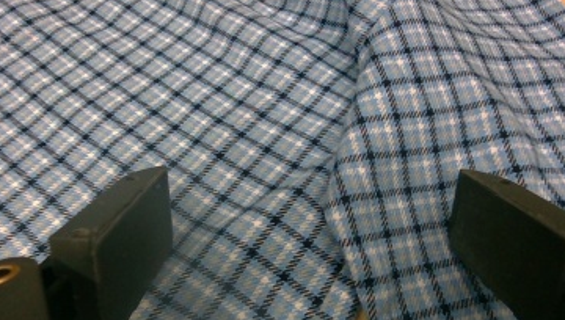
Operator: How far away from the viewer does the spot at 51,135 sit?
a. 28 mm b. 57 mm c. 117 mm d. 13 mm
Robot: c
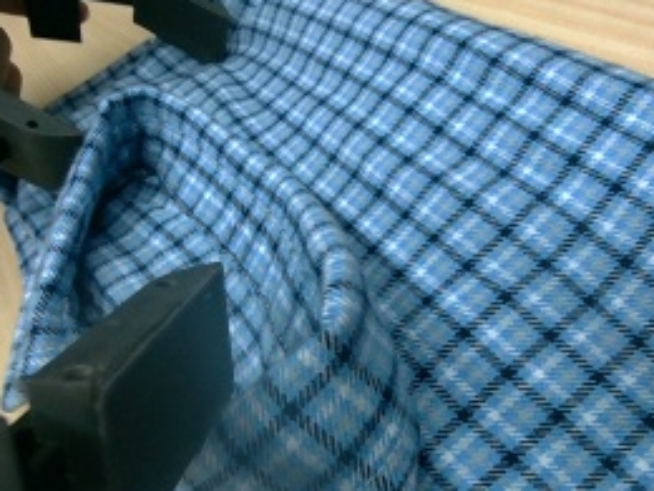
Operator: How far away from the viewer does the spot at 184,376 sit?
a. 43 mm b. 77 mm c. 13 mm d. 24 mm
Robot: b
